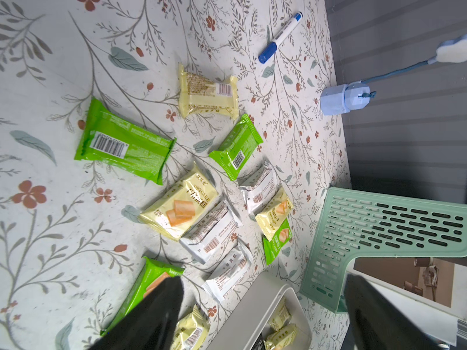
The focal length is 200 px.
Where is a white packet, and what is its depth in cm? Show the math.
Pixel: (235, 265)
Opposite edges: (219, 263), (240, 279)
Size in the image = sqrt((240 - 219)^2 + (279 - 263)^2) = 26 px
Physical size: about 4.0 cm
Distance from the camera = focal length * physical size / size in the image = 200 * 4.0 / 26 = 30.8 cm
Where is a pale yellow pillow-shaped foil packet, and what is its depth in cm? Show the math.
Pixel: (178, 209)
Opposite edges: (167, 191), (196, 222)
Size in the image = sqrt((196 - 167)^2 + (222 - 191)^2) = 42 px
Physical size: about 4.7 cm
Distance from the camera = focal length * physical size / size in the image = 200 * 4.7 / 42 = 22.4 cm
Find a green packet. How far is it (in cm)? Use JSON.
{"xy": [118, 143], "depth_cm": 18.5}
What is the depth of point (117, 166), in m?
0.197
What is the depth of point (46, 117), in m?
0.161
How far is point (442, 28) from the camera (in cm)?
38.9
